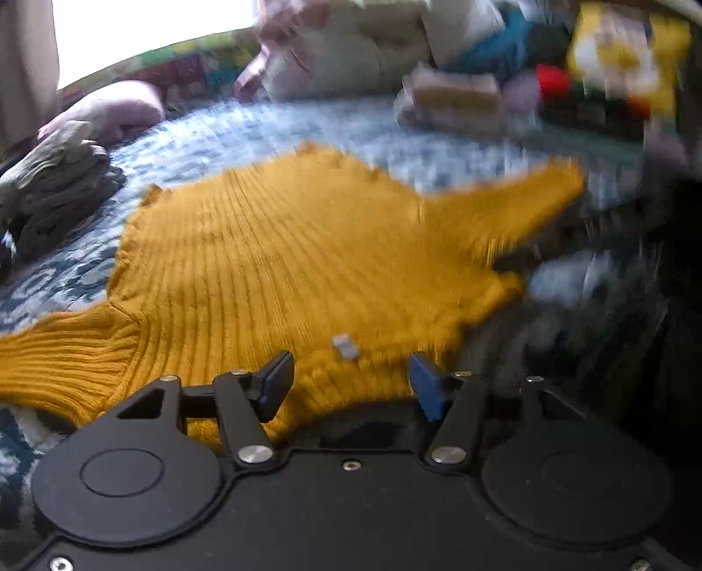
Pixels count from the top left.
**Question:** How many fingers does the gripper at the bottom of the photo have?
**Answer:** The gripper has two fingers.

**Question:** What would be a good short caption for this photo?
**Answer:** Mustard sweater spread out on a bed

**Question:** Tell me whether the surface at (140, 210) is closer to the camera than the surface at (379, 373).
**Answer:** No

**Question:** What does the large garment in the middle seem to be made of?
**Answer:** Ribbed knit fabric

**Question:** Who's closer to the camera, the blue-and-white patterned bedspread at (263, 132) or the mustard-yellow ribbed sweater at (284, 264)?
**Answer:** The mustard-yellow ribbed sweater

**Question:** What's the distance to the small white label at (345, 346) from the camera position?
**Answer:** 6.6 inches

